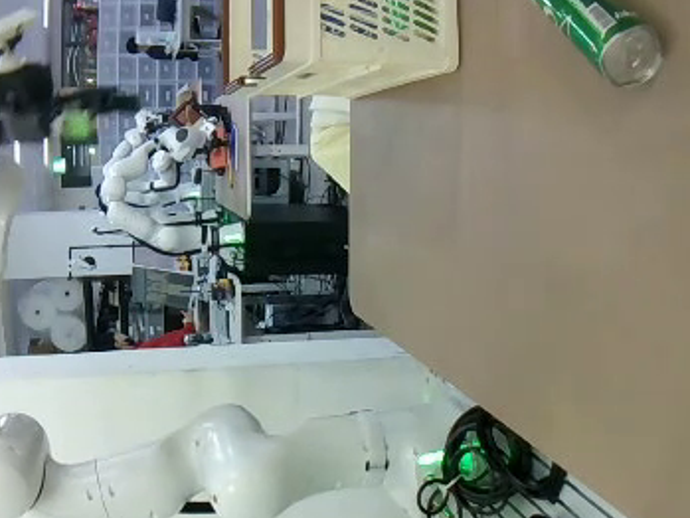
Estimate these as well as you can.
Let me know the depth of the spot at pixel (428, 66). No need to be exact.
Estimated at 77 centimetres.

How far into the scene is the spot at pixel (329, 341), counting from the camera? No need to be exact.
That's 209 centimetres.

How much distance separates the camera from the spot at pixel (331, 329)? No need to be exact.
343 centimetres, roughly.

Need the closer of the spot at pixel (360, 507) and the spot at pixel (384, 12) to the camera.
That's the spot at pixel (384, 12).

